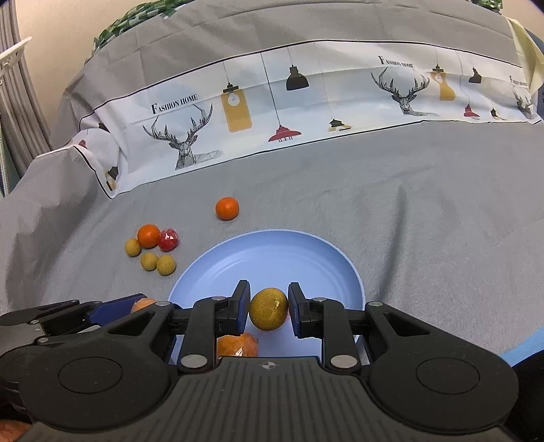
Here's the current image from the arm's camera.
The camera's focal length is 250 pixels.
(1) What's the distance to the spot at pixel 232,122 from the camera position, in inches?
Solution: about 24.3 in
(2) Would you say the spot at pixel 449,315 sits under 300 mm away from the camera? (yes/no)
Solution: yes
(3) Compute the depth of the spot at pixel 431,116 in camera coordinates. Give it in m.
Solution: about 0.561 m
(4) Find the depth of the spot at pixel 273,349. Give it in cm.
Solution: about 21.5 cm
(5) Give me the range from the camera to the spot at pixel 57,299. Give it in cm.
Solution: about 30.8 cm
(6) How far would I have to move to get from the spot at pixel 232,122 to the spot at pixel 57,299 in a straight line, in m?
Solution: about 0.565 m
